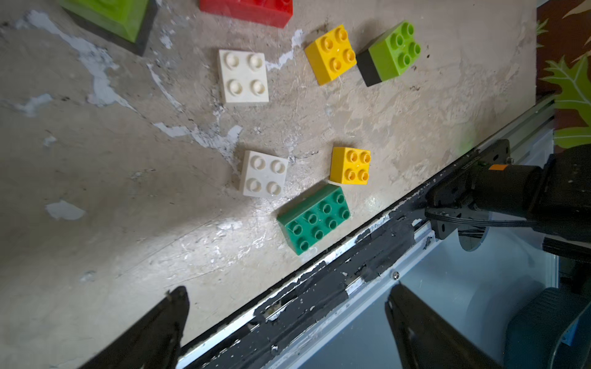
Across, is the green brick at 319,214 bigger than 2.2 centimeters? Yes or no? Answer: Yes.
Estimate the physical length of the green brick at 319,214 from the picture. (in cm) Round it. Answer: It measures roughly 6 centimeters.
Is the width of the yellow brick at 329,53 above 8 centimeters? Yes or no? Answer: No.
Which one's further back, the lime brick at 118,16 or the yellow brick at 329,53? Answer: I think the yellow brick.
